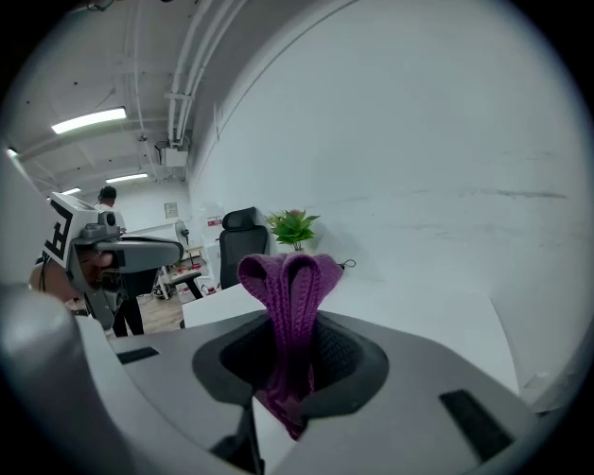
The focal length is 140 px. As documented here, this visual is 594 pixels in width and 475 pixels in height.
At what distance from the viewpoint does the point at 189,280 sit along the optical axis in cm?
88.6

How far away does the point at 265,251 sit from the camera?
1.021 m

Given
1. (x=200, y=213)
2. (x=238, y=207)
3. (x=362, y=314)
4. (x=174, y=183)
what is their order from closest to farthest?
(x=362, y=314), (x=238, y=207), (x=200, y=213), (x=174, y=183)

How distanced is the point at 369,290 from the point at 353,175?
413 mm

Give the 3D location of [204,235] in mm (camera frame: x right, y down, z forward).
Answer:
(-1082, -29, 1514)

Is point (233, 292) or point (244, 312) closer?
point (244, 312)

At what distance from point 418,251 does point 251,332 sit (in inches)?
20.20

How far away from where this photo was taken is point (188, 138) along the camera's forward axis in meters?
2.336

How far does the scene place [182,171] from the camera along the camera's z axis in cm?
361.0

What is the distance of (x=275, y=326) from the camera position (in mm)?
82

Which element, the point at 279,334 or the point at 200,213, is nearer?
the point at 279,334

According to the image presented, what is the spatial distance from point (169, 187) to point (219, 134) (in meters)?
4.074

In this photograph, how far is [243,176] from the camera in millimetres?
1081

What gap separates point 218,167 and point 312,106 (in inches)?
55.80

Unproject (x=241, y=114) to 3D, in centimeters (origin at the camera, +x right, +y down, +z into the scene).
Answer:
(-46.9, -104.7, 94.7)

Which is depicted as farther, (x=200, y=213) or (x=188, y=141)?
(x=188, y=141)

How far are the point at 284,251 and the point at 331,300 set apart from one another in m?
0.506

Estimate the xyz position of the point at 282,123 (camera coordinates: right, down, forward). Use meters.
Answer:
(-0.081, -0.632, 0.669)

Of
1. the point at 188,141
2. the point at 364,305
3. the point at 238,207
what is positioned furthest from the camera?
the point at 188,141

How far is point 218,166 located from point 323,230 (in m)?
1.570

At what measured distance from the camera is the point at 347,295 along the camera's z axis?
0.434 m

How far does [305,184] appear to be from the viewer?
0.652 metres

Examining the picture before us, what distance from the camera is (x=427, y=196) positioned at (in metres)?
0.329
